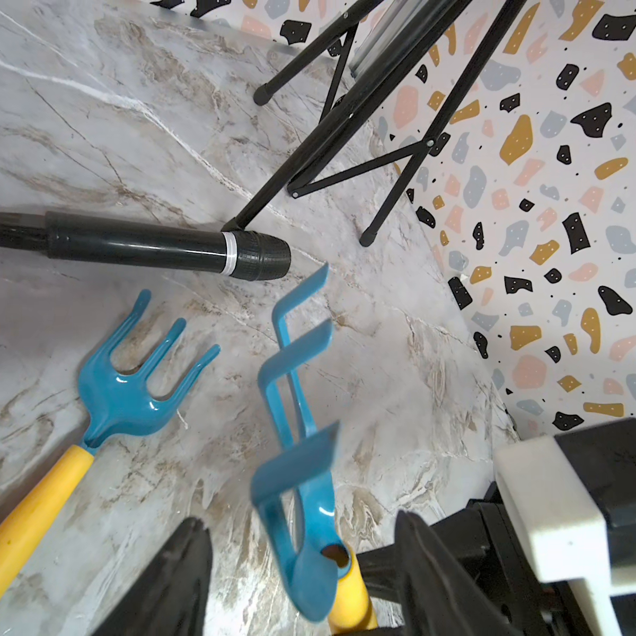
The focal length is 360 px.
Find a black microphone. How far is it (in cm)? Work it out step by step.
Pixel: (72, 237)
Edge pixels: (131, 264), (136, 222)
Apparent size = √((136 − 131)² + (264 − 222)²) = 42 px
Physical size ≈ 3.2 cm
Distance from the camera = focal length × physical size / apparent size = 360 × 3.2 / 42 = 27.4 cm
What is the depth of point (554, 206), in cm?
54.6
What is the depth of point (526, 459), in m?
0.12
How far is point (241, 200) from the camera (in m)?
0.39
